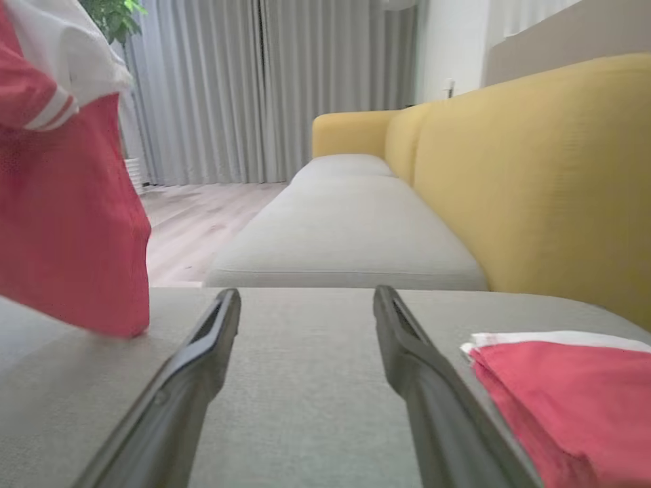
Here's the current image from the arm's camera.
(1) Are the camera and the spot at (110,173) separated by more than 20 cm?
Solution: Yes
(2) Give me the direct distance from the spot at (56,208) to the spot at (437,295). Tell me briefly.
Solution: I get 42.7 cm.
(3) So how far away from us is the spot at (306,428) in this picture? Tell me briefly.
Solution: The spot at (306,428) sits about 23.3 cm away.
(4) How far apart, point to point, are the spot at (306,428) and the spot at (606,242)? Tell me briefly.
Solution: Approximately 54.1 cm.
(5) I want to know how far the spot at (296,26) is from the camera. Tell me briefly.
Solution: Around 330.3 cm.
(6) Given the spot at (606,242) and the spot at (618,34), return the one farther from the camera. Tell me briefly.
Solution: the spot at (618,34)
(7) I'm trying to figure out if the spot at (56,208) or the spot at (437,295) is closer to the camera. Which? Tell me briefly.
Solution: Should be the spot at (56,208).
